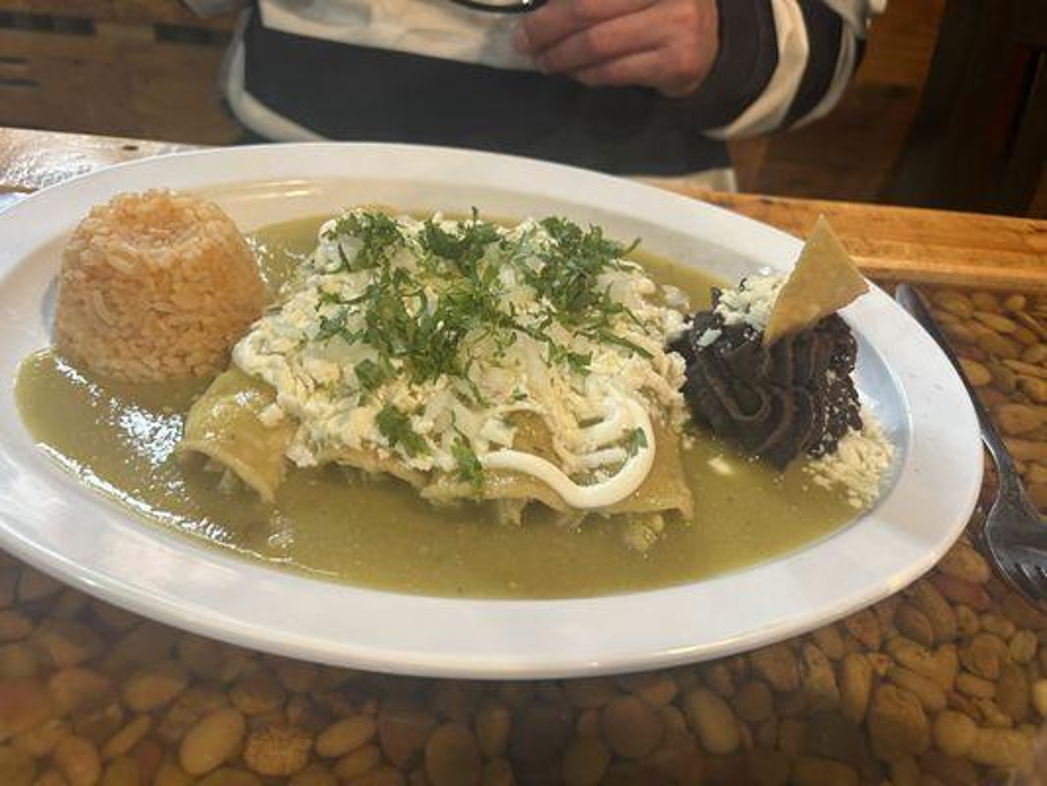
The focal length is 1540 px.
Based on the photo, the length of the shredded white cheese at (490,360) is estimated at 0.140 m.
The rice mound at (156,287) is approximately 0.070 m in width.
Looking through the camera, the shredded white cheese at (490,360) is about 0.499 m away.
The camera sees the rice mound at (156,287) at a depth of 0.517 m.
